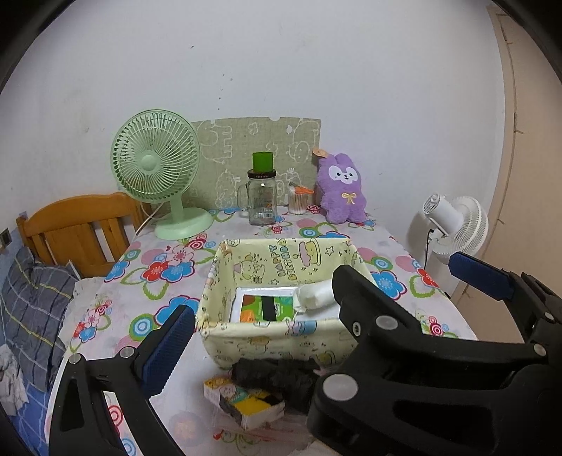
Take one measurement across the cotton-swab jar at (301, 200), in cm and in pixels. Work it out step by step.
True size ~ 6.6 cm
Opposite edges: (288, 198), (310, 202)
Size in the image = sqrt((310 - 288)**2 + (202 - 198)**2) = 22 px
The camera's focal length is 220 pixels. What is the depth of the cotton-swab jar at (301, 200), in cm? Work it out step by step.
Depth = focal length * true size / size in the image = 220 * 6.6 / 22 = 66.0 cm
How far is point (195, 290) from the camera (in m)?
0.35
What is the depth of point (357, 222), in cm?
58.3
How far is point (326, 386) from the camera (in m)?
0.04
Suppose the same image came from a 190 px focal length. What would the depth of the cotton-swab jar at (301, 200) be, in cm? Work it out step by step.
Depth = focal length * true size / size in the image = 190 * 6.6 / 22 = 57.0 cm
